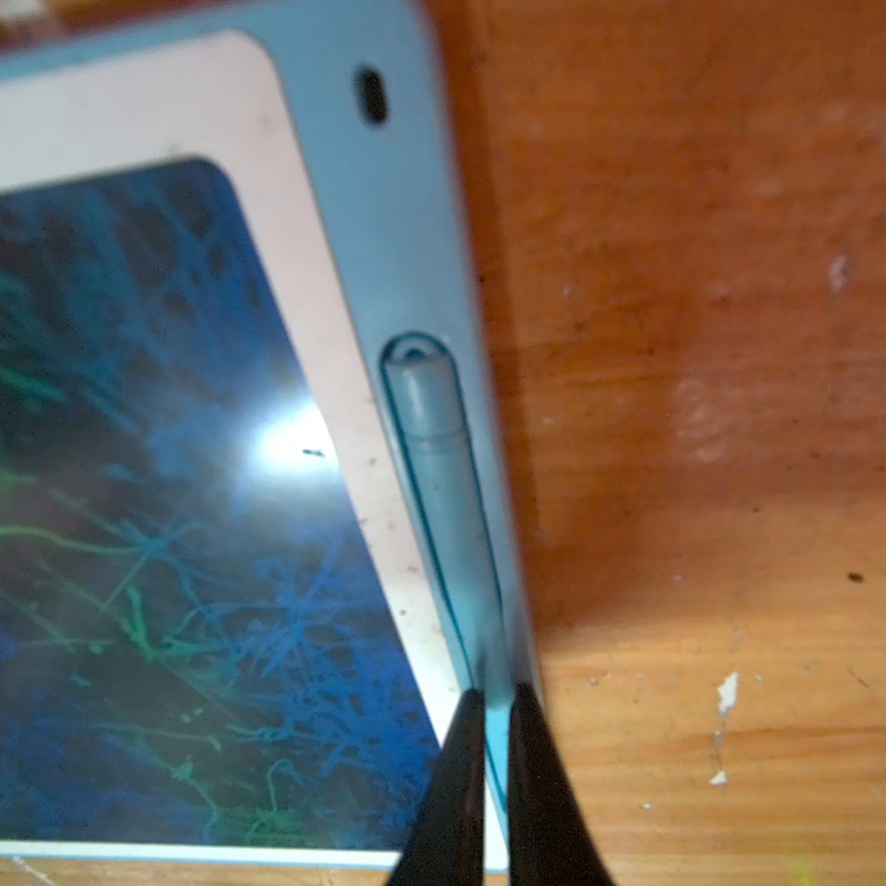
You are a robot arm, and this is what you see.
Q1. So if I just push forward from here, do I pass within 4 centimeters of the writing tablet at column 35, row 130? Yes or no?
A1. no

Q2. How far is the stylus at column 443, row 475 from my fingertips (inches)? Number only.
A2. 2.0

